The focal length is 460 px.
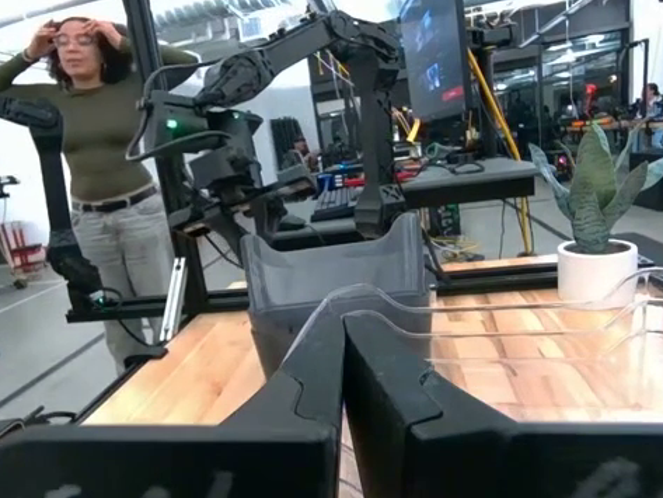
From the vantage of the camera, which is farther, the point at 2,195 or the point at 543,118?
the point at 543,118

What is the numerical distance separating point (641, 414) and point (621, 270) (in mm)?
266

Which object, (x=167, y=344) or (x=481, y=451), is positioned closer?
(x=481, y=451)

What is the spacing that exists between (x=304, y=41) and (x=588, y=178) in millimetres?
419

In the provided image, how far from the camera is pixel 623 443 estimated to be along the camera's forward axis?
3.7 cm

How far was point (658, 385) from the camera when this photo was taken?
0.445 m

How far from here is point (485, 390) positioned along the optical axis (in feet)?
1.536

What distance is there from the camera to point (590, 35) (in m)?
4.498

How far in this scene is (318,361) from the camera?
0.077m

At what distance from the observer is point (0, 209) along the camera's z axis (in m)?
3.763

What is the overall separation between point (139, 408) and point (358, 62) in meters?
0.569

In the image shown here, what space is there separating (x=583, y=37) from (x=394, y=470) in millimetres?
5451

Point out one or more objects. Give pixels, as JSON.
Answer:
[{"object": "person", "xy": [104, 150]}]

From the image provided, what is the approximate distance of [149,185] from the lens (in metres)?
1.246

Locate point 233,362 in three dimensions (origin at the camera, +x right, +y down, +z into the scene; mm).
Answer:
(-133, 153, 604)

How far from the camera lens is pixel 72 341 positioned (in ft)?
9.816

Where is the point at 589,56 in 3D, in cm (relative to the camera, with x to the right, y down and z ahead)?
(248.3, -185.6, 454.1)

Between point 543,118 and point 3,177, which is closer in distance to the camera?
point 3,177
